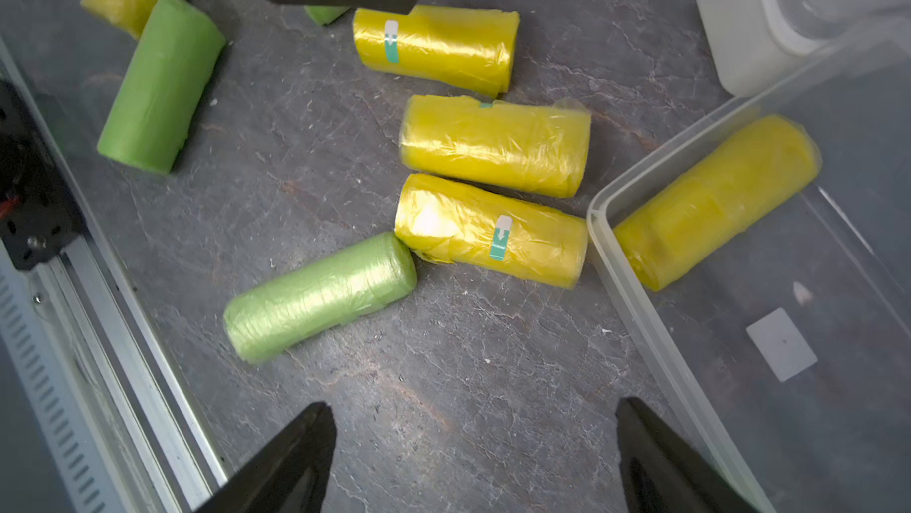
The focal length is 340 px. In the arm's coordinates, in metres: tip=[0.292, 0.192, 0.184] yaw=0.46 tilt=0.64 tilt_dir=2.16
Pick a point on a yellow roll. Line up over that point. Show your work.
Yellow roll: pixel (456, 223)
Going straight down, the gripper lands at: (494, 346)
Error right in the image ≈ -0.025 m
Error up in the image ≈ 0.084 m
Image right, in the arm's axes = (cos(yaw), sin(yaw)) = (cos(0.46), sin(0.46)) = (0.896, 0.444)
Image up, in the arm's axes = (-sin(yaw), cos(yaw)) = (-0.444, 0.896)
Move = error right × image right + error up × image up = -0.025 × (0.896, 0.444) + 0.084 × (-0.444, 0.896) = (-0.060, 0.064) m
New position = tip + move = (0.292, 0.192) + (-0.060, 0.064) = (0.232, 0.256) m
Distance to move = √((-0.060)² + 0.064²) = 0.088 m
Lined up already (within 0.02 m)? 0.088 ≥ 0.02, so no
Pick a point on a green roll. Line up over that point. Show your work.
Green roll: pixel (347, 285)
Going straight down, the gripper lands at: (494, 346)
Error right in the image ≈ -0.105 m
Error up in the image ≈ 0.042 m
Image right, in the arm's axes = (cos(yaw), sin(yaw)) = (cos(0.46), sin(0.46)) = (0.896, 0.444)
Image up, in the arm's axes = (-sin(yaw), cos(yaw)) = (-0.444, 0.896)
Move = error right × image right + error up × image up = -0.105 × (0.896, 0.444) + 0.042 × (-0.444, 0.896) = (-0.113, -0.009) m
New position = tip + move = (0.292, 0.192) + (-0.113, -0.009) = (0.179, 0.183) m
Distance to move = √((-0.113)² + (-0.009)²) = 0.113 m
Lined up already (within 0.02 m)? 0.113 ≥ 0.02, so no
